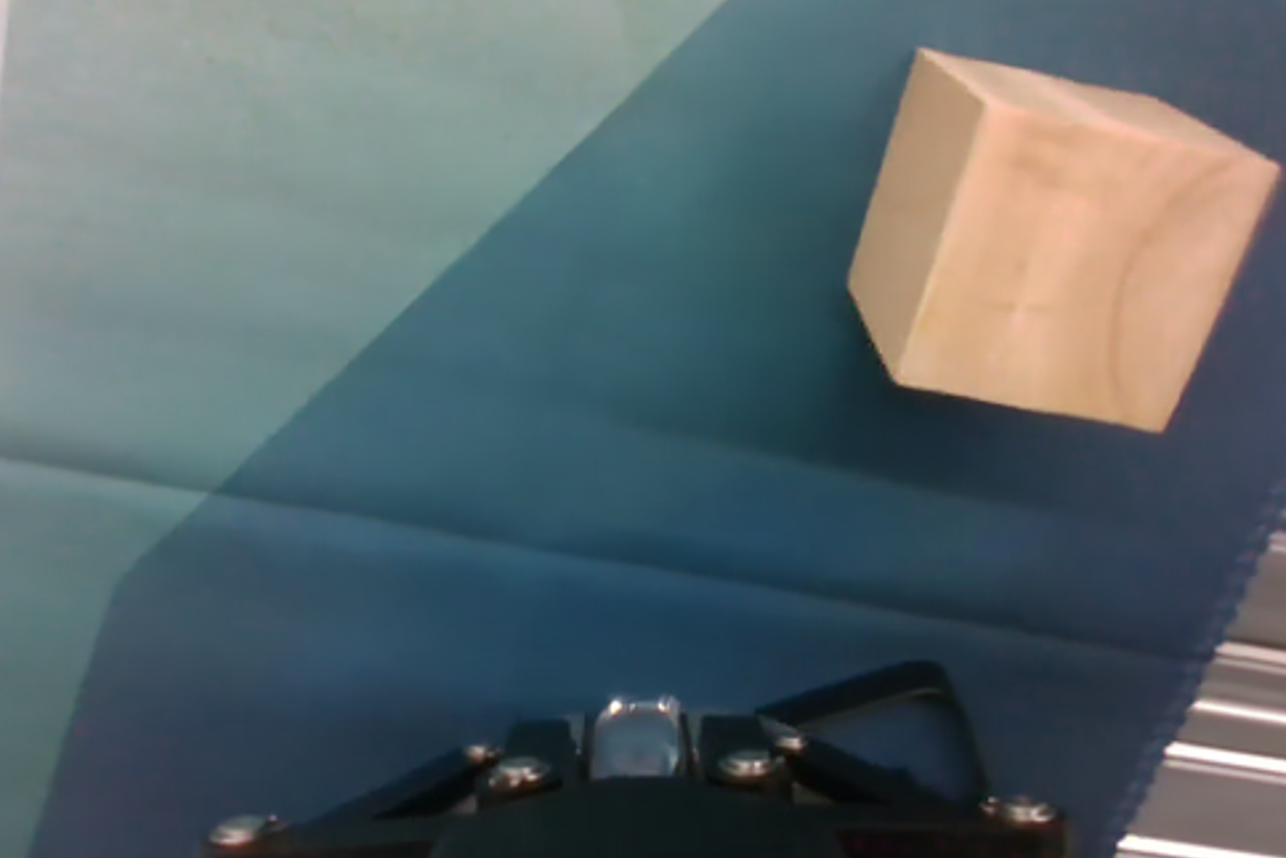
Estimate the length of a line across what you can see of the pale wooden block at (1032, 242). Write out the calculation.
Physical span ≈ 8.1 cm
Edge pixels: (872, 194), (1223, 301)
Span in pixels = sqrt((1223 - 872)^2 + (301 - 194)^2) = 367 px
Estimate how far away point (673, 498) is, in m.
0.326
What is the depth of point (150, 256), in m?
0.292
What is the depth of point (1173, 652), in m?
0.351
